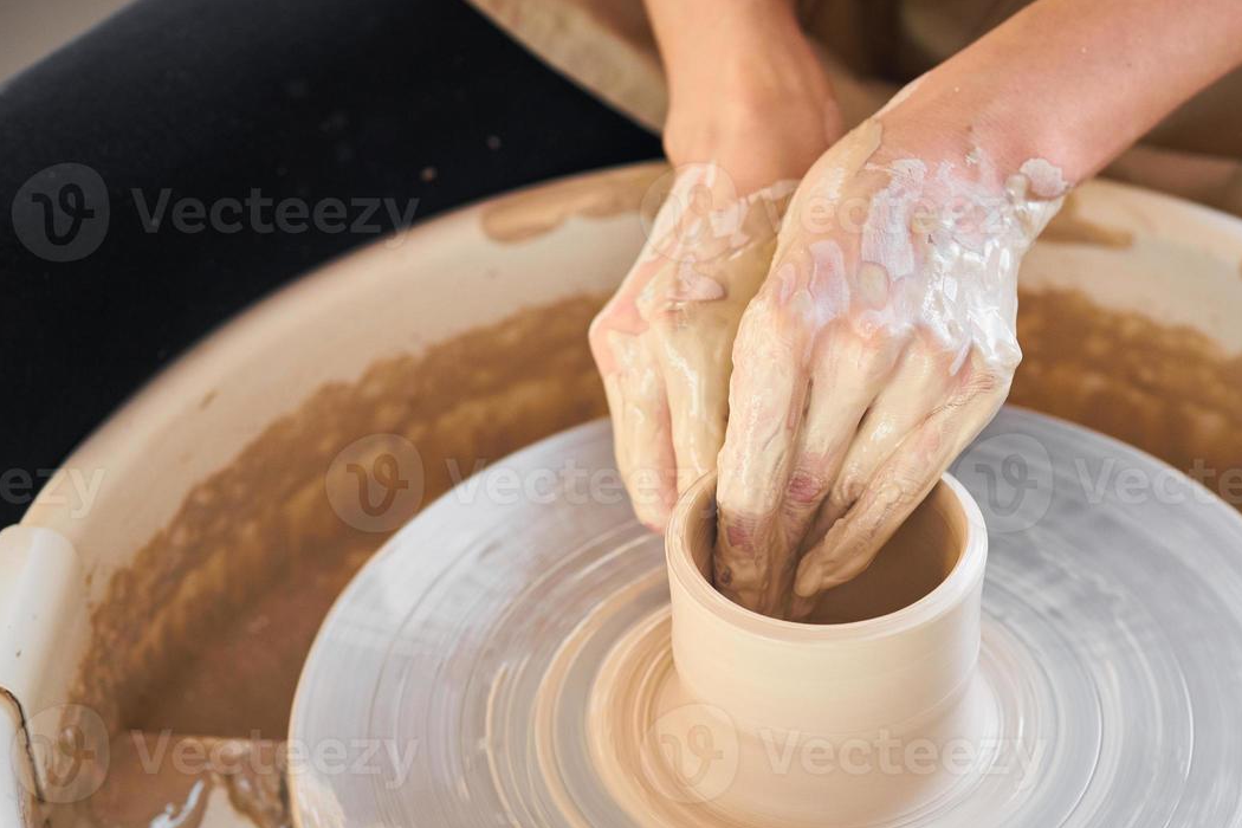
Prompt: Not the length, the width: how wide is the clay cylinder?
a: 279 millimetres
b: 167 millimetres
c: 100 millimetres
d: 60 millimetres
Response: c: 100 millimetres

Prompt: depth of the clay cylinder
a: 273 millimetres
b: 650 millimetres
c: 421 millimetres
d: 1002 millimetres
Response: b: 650 millimetres

